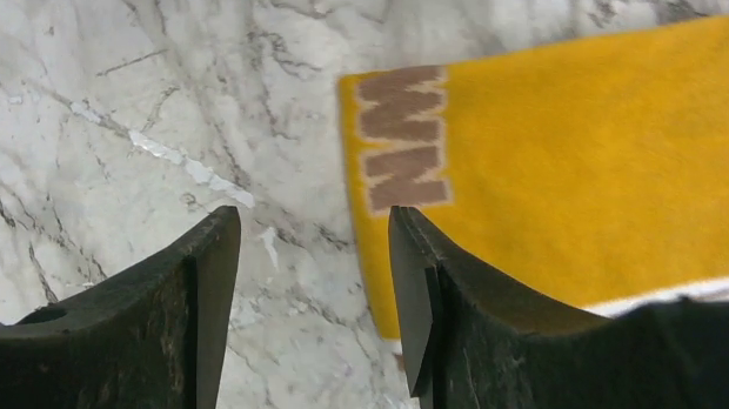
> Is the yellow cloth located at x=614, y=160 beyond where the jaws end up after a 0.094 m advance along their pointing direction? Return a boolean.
false
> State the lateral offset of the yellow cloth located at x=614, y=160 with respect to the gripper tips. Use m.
right 0.131
